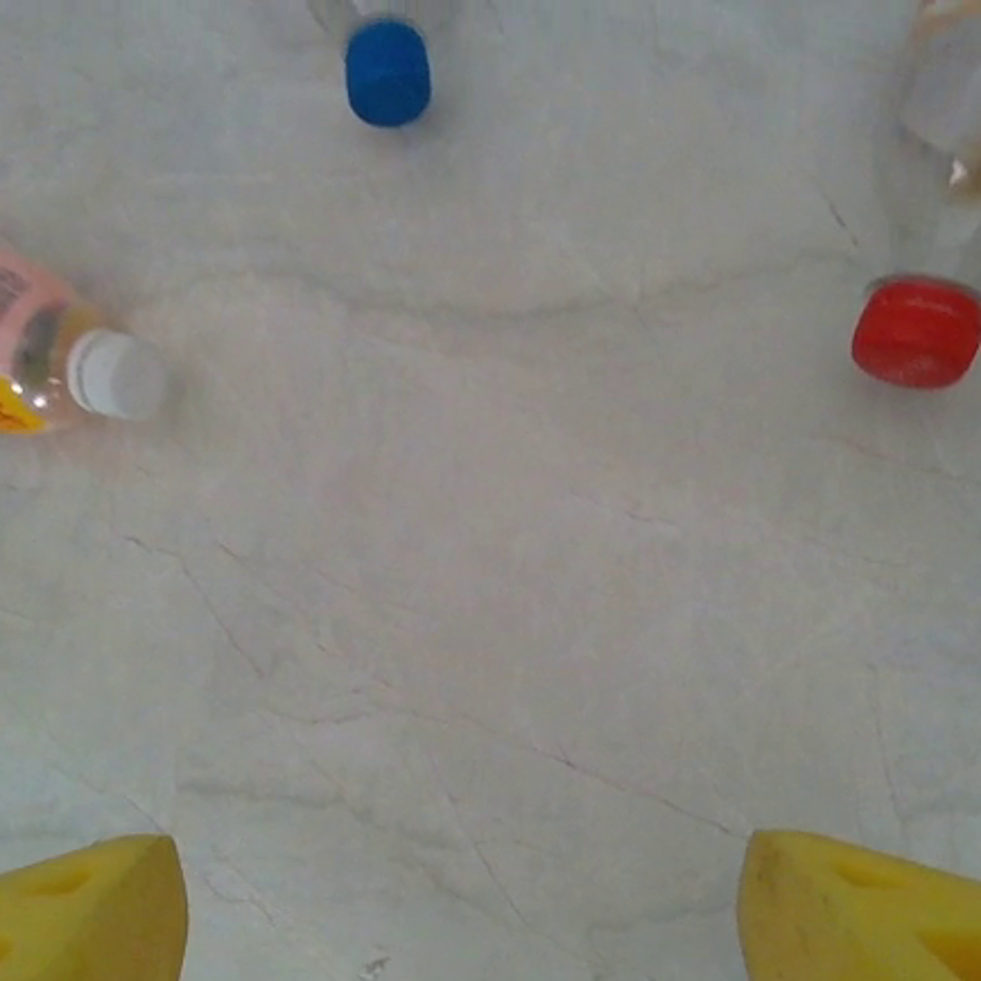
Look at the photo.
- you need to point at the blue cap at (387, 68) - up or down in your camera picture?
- Up.
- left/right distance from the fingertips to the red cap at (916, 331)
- 11.9 centimeters to the right.
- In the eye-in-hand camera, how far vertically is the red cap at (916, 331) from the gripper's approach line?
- 2.2 centimeters up.
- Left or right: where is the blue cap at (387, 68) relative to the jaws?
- Left.
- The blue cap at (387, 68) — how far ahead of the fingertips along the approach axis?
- 28.0 centimeters.
